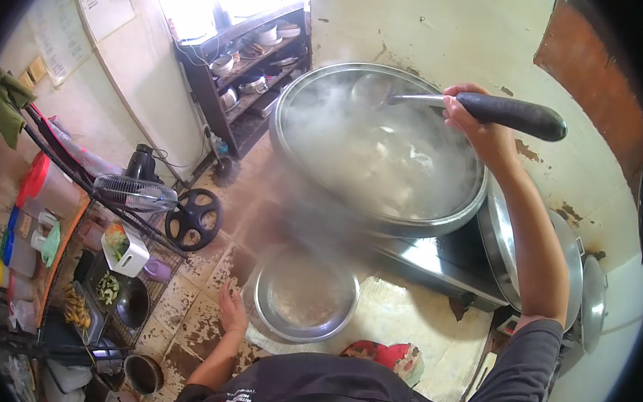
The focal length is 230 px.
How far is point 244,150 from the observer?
177.3 centimetres

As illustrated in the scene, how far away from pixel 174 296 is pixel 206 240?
1.583 feet

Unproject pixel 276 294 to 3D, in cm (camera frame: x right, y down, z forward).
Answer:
(-11.4, 24.1, 54.3)

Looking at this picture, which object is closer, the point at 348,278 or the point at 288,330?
the point at 288,330

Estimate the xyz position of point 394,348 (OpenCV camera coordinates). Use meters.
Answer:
(0.197, 0.381, 0.478)

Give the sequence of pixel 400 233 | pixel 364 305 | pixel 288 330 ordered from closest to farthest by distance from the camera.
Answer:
pixel 400 233 < pixel 288 330 < pixel 364 305

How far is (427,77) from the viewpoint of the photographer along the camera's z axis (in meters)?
0.530

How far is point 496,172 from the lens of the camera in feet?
0.657

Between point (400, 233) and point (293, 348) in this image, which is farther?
point (293, 348)

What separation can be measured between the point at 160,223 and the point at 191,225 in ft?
1.179

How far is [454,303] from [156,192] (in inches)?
56.29

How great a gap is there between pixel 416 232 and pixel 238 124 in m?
1.872

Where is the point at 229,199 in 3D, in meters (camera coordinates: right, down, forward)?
(-0.747, -0.016, 1.753)

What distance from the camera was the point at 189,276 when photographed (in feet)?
4.286

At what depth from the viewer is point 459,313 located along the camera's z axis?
0.517 m

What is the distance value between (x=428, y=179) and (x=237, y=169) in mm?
1642

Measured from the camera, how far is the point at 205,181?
1.720 m

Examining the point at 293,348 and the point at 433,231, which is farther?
the point at 293,348

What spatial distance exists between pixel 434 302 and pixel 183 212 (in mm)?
1635

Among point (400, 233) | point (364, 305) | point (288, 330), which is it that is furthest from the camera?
point (364, 305)

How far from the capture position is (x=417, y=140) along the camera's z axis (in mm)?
543

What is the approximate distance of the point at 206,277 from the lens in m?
1.323

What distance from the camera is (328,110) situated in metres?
0.502
